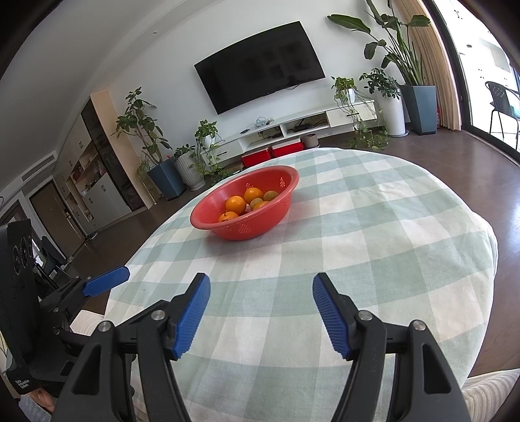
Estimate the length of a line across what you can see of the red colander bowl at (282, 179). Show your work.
Actual size: about 15.0 cm
Edge pixels: (200, 229), (297, 183)
Size in the image = sqrt((297 - 200)^2 + (229 - 183)^2) = 107 px
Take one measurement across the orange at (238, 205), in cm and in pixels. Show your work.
Actual size: about 3.8 cm
Edge pixels: (226, 201), (245, 208)
Size in the image = sqrt((245 - 226)^2 + (208 - 201)^2) = 20 px
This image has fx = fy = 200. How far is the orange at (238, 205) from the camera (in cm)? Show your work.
Depth = focal length * actual size / size in the image = 200 * 3.8 / 20 = 38.0 cm
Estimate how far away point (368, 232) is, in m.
0.22
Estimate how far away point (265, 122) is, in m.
2.07
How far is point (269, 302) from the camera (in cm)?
19.7
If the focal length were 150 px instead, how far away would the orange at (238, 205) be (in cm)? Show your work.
Depth = focal length * actual size / size in the image = 150 * 3.8 / 20 = 28.5 cm
